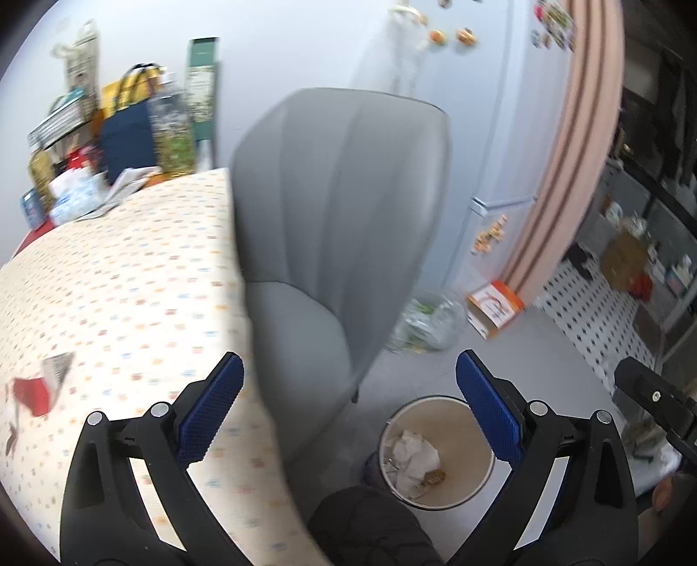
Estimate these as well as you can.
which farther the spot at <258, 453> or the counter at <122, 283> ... counter at <122, 283>
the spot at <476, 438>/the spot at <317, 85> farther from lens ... spot at <317, 85>
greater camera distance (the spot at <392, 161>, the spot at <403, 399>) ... spot at <403, 399>
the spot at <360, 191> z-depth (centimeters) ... 44.9
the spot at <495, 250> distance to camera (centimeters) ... 100.7
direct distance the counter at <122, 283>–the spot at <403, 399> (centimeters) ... 91.0
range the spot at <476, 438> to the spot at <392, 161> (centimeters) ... 56.5
